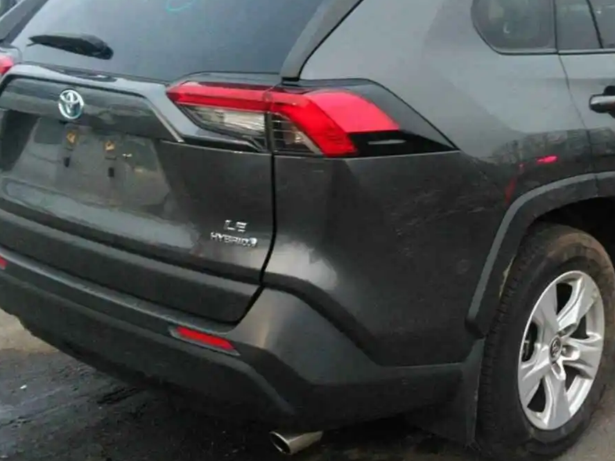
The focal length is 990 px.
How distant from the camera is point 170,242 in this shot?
2832 mm

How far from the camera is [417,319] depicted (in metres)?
2.80

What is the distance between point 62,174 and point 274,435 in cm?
104

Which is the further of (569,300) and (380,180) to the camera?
(569,300)

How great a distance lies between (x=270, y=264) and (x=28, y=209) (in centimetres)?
107

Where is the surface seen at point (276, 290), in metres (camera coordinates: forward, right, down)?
(2.64, -0.08, 0.16)

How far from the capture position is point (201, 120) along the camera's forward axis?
2.69m

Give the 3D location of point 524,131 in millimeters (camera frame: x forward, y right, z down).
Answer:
(2949, 655, -300)

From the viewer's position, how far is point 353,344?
2725 mm

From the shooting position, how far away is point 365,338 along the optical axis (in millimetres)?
2729

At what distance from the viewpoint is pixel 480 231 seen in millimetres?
2863

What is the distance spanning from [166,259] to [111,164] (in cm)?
35

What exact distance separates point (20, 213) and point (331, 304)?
4.12ft

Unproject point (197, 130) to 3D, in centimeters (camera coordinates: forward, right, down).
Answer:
(270, -29, -27)

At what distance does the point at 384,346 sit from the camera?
2.77 m

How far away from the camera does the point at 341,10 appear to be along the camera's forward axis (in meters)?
2.69

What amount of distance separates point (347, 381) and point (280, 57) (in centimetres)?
90

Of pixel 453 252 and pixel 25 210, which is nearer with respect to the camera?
pixel 453 252

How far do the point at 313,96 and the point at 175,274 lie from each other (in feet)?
2.18

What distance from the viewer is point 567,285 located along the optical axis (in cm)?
334
